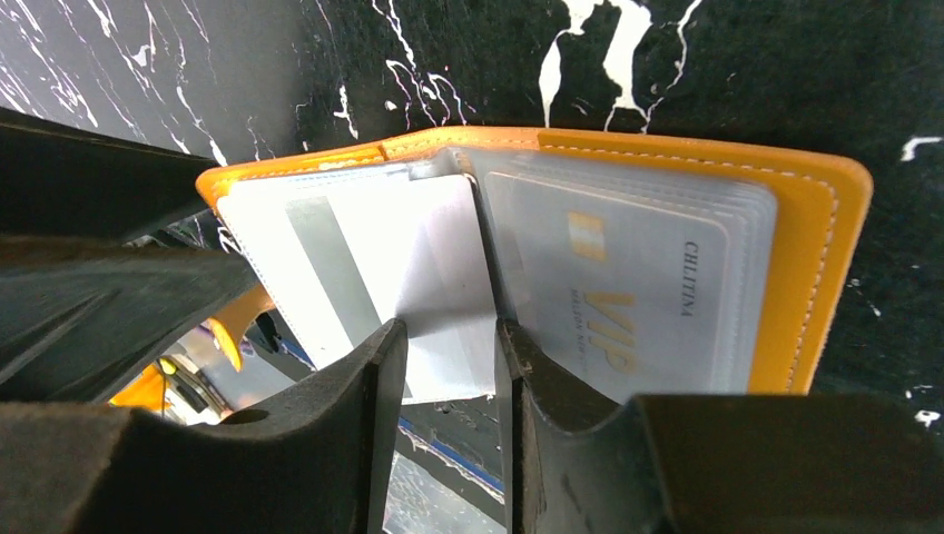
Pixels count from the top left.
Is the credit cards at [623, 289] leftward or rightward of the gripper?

right

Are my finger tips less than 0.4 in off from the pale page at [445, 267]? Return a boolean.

false

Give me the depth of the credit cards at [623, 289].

4.2 in

